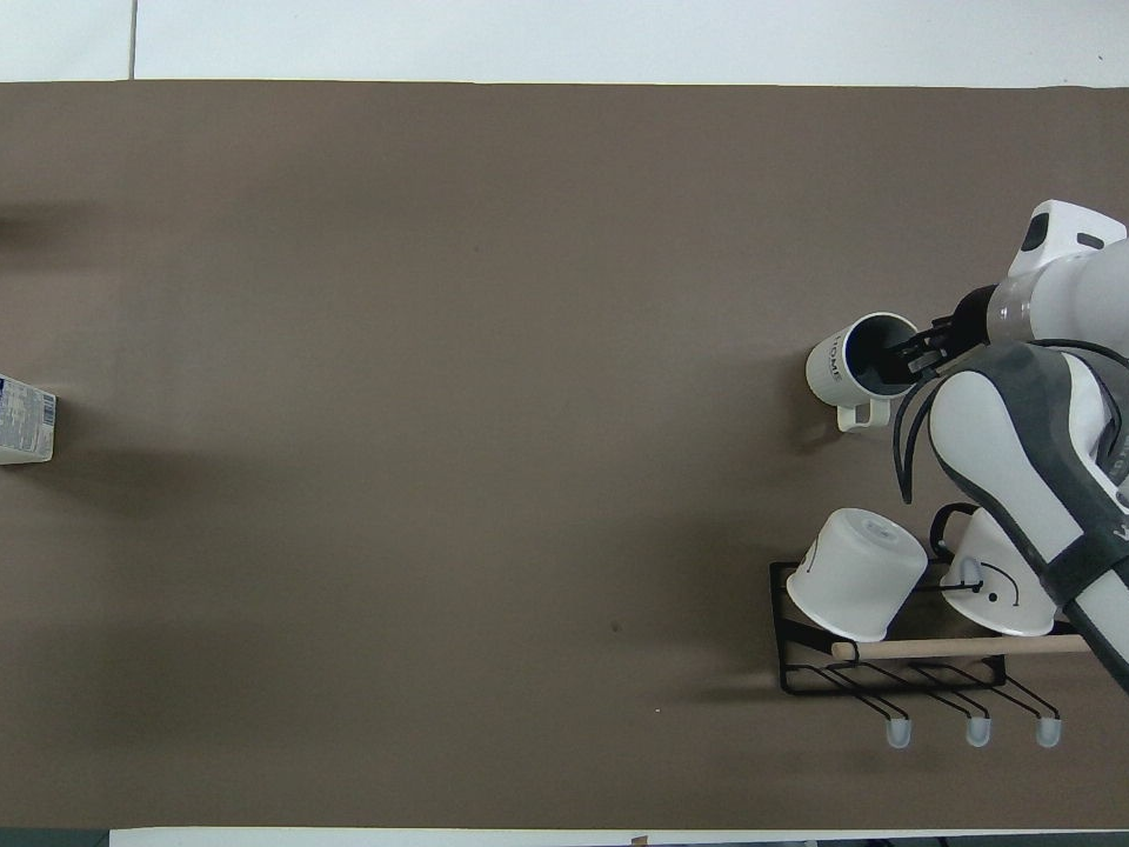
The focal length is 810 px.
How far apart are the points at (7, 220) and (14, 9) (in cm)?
25.1
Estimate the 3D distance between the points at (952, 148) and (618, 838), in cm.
81.8
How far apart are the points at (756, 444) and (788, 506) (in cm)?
7.3
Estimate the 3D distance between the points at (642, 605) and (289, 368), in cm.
45.0
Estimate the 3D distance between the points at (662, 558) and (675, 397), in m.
0.17
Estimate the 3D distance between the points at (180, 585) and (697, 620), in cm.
54.1
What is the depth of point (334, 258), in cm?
87.9
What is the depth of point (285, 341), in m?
0.87
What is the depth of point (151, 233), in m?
0.88
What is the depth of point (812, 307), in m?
0.87
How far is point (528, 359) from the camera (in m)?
0.86
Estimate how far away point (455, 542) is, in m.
0.84
